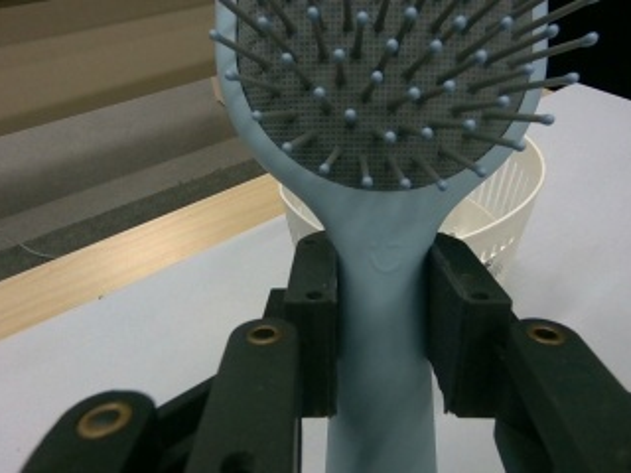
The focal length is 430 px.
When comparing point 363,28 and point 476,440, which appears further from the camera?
point 476,440

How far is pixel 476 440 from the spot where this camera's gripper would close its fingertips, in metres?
0.174

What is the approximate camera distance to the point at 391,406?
94mm

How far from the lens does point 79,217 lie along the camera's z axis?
1.541 meters

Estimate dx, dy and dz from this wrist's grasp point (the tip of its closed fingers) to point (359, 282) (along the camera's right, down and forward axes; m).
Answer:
(-0.007, 0.002, -0.020)

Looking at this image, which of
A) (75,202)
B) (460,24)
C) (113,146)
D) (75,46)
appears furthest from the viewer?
(113,146)

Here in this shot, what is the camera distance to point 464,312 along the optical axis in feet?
0.244

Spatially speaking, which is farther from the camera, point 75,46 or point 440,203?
point 75,46

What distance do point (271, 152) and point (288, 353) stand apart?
0.137ft

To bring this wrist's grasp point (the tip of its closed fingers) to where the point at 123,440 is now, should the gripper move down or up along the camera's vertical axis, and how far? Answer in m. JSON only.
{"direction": "down", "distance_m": 0.018}

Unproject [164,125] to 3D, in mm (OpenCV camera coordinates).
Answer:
(-687, -511, 2005)

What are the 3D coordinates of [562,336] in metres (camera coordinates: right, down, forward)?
(0.041, 0.016, 0.068)

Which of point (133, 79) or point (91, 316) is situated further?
point (133, 79)

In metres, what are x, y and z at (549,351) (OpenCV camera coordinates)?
(0.036, 0.018, 0.064)

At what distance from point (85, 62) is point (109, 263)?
1.173 meters

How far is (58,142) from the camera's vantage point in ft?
6.432

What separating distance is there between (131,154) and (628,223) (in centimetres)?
184.8

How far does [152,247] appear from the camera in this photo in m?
0.408

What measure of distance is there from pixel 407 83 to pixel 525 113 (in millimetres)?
23

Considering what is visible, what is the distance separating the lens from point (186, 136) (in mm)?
1908

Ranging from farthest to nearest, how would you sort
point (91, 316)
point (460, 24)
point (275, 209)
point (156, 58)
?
point (156, 58) > point (275, 209) > point (91, 316) > point (460, 24)

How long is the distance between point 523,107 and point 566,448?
0.064m

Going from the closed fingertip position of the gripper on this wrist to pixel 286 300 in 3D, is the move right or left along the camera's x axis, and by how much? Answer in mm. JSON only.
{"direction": "left", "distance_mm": 22}

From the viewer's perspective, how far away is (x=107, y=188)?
5.462 ft

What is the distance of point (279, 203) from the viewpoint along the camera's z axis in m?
0.437

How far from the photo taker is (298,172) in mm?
89

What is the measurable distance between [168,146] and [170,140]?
0.164 ft
